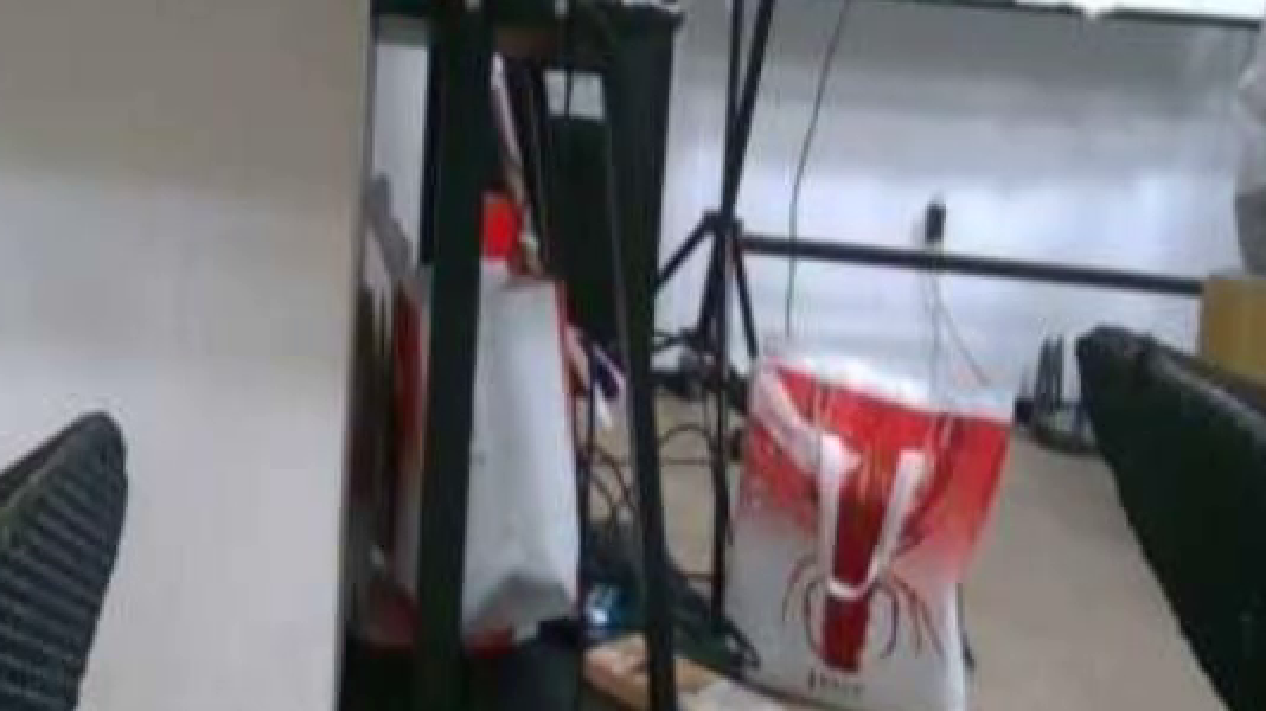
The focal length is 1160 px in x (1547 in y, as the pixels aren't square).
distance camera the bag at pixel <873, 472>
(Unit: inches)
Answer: Its depth is about 51.4 in.
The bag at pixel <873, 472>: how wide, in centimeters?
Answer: Close to 26.2 cm.
